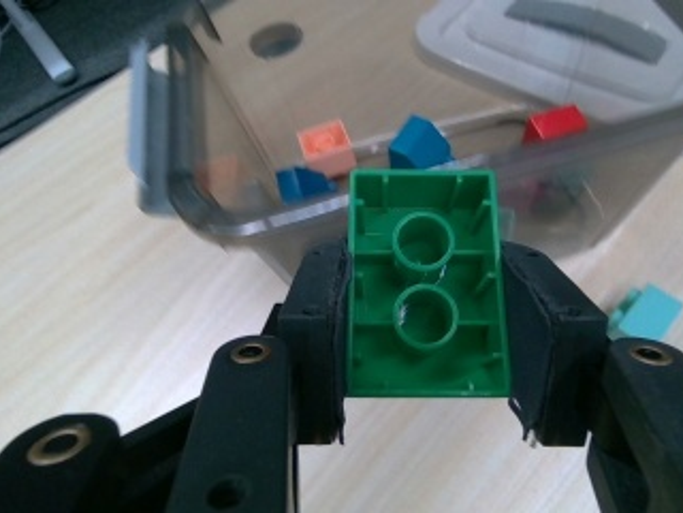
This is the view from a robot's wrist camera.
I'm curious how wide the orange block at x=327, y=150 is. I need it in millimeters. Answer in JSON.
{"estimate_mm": 31}
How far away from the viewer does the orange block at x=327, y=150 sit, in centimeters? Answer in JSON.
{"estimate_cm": 30.4}
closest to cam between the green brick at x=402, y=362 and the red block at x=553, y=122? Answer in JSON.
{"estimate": "green brick"}
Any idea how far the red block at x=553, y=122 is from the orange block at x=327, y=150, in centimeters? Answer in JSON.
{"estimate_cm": 14.4}
